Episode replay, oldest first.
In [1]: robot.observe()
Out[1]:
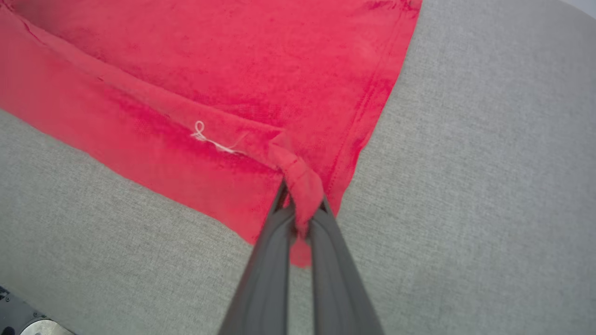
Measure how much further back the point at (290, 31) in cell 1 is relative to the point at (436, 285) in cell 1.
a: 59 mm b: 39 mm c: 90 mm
b

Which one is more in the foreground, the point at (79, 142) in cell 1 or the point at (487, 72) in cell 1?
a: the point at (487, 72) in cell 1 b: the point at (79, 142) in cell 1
b

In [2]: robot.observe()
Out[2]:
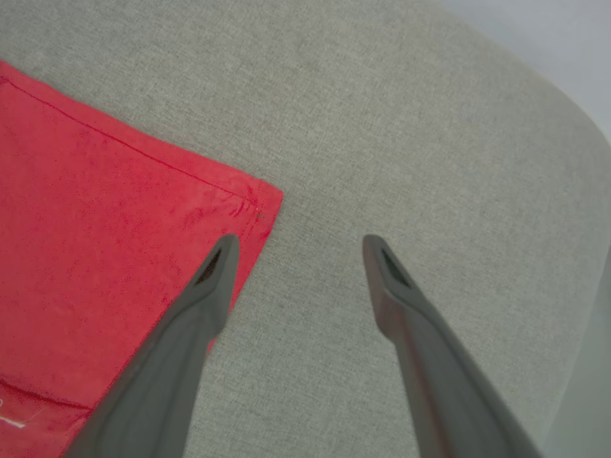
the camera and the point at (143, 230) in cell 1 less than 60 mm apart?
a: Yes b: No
b

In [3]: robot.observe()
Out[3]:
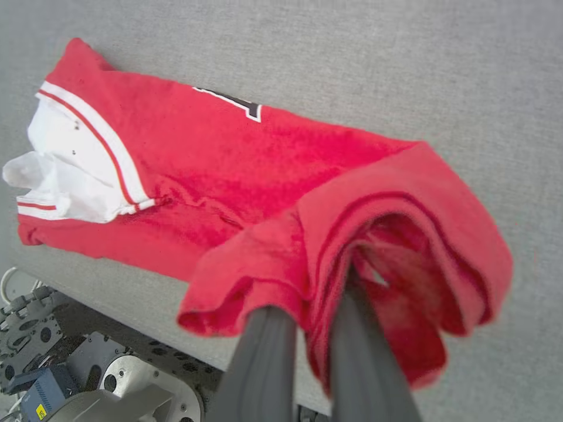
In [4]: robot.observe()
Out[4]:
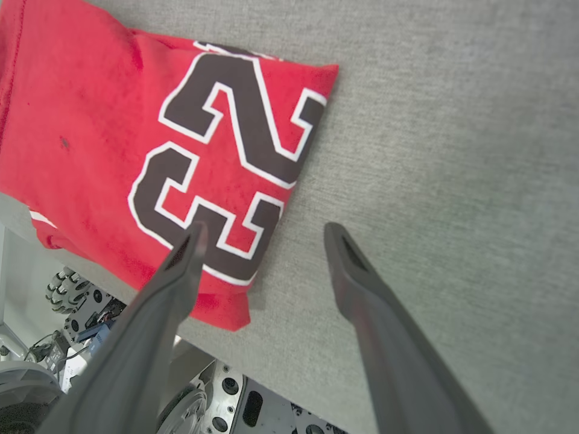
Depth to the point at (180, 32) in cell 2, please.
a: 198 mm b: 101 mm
a

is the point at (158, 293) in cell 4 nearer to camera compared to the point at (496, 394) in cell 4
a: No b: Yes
b

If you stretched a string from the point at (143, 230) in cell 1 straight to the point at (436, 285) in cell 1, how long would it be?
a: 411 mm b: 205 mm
b

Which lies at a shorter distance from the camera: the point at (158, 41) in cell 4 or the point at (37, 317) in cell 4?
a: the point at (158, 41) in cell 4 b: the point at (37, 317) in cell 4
a

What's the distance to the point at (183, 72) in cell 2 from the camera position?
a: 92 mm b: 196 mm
b

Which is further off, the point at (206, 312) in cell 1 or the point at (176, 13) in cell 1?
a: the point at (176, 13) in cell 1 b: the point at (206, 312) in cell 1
a

